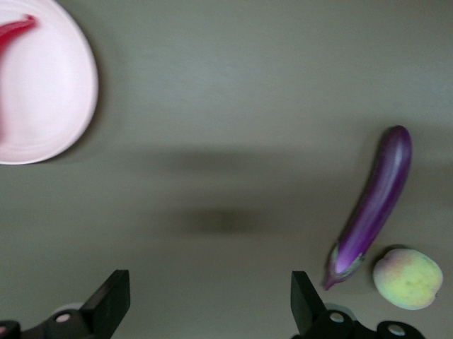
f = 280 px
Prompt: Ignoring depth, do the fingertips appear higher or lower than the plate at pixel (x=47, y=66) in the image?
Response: lower

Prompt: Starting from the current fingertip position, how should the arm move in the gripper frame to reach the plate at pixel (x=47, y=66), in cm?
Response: left by 20.1 centimetres, up by 17.2 centimetres, forward by 16.8 centimetres

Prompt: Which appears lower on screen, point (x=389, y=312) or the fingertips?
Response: point (x=389, y=312)

